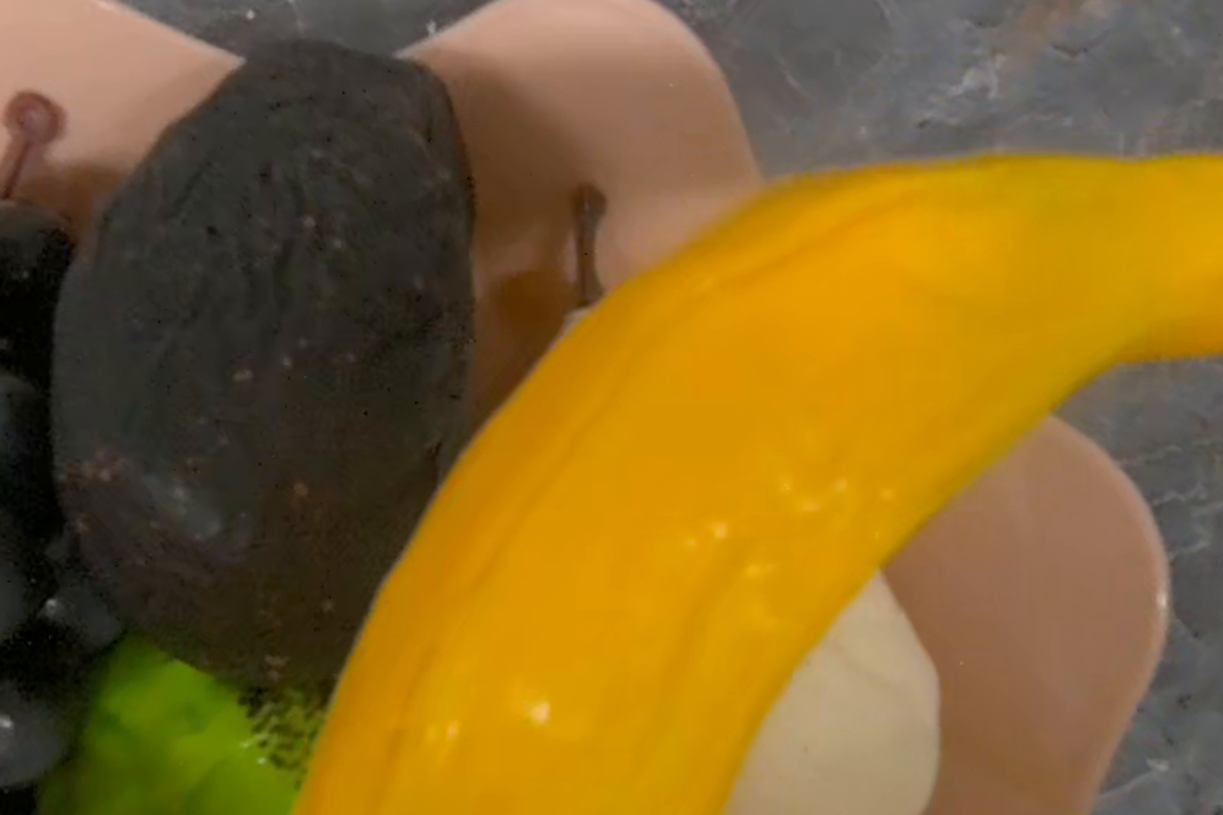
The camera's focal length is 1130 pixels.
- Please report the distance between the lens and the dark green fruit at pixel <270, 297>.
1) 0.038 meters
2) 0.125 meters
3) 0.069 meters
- 2
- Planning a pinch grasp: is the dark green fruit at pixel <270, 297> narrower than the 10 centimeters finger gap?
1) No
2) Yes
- 2
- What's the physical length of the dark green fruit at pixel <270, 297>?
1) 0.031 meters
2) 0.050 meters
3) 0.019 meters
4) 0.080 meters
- 4
